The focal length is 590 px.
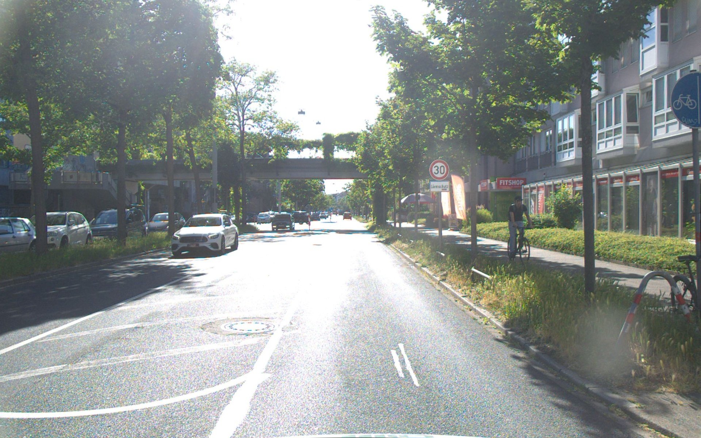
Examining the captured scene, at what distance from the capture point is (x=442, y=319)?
9.00 metres

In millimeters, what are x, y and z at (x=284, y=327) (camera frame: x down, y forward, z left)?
(1469, 8081, 987)

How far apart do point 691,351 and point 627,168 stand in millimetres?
21373

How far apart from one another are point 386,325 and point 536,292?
2805 mm

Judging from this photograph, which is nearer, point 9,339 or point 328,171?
point 9,339

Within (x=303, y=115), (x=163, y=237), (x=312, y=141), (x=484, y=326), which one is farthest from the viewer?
(x=312, y=141)

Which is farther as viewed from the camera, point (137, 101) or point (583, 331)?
point (137, 101)

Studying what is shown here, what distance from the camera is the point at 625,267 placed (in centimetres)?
1448

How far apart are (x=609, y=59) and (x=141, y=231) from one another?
88.1 feet

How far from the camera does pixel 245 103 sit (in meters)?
47.9

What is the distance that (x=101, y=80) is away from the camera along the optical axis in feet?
81.6

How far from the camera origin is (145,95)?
75.5 feet

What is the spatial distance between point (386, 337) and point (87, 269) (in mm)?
13150

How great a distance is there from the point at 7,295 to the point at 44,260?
4.60m

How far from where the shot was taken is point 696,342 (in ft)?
19.2

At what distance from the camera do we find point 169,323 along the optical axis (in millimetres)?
8154

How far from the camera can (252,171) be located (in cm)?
5552

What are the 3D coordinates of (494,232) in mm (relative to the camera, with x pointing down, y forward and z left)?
(792, 29104, -6827)

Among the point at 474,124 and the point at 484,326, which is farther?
the point at 474,124

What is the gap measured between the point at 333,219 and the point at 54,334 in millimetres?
71232

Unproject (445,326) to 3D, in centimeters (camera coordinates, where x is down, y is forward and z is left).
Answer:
(151, 840, -128)

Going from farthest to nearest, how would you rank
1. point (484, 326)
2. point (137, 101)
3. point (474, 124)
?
point (137, 101), point (474, 124), point (484, 326)

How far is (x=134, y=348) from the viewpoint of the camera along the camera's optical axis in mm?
6637
